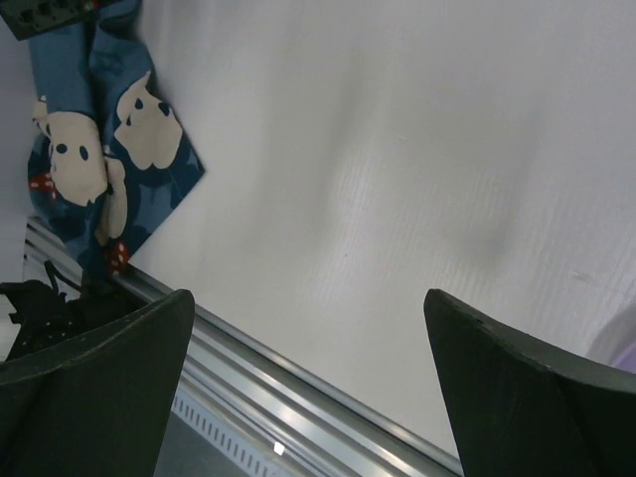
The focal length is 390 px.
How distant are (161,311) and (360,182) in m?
0.247

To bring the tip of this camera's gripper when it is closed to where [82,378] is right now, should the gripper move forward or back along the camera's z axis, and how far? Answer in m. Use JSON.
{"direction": "back", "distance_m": 0.071}

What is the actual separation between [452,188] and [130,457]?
0.268 meters

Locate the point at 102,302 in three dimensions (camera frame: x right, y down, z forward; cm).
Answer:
(-28.5, 8.0, 51.1)

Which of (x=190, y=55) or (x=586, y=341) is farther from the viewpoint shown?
(x=190, y=55)

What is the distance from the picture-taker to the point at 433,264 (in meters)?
0.310

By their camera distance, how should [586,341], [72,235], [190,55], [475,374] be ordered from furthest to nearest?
1. [72,235]
2. [190,55]
3. [586,341]
4. [475,374]

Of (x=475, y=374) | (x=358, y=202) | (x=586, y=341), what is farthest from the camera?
(x=358, y=202)

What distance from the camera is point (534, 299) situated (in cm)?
27.4

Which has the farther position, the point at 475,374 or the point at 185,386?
the point at 185,386

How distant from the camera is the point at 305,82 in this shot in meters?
0.356

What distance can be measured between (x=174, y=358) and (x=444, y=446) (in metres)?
0.278

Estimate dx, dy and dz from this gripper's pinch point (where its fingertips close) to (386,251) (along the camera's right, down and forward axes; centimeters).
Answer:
(6.2, -1.2, 18.2)

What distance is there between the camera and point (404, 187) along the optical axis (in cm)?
31.7

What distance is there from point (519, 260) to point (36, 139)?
2.459 ft

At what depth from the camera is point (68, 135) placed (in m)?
0.513

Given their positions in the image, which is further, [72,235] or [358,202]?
[72,235]

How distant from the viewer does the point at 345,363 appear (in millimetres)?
363

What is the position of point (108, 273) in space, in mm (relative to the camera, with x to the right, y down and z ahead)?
(-301, 46, 557)

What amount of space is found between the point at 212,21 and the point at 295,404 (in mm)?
414

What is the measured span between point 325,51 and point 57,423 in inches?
13.59

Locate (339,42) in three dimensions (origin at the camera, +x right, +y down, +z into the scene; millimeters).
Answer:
(19, -174, 337)

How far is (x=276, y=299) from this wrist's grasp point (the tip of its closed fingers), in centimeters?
25.6

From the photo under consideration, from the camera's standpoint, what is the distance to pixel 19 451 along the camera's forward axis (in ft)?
0.204

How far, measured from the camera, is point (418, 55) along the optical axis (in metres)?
0.302

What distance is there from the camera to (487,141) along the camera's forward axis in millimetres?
282

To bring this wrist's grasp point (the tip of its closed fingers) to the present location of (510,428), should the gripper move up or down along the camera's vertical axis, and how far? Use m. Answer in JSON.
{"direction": "down", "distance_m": 0.022}
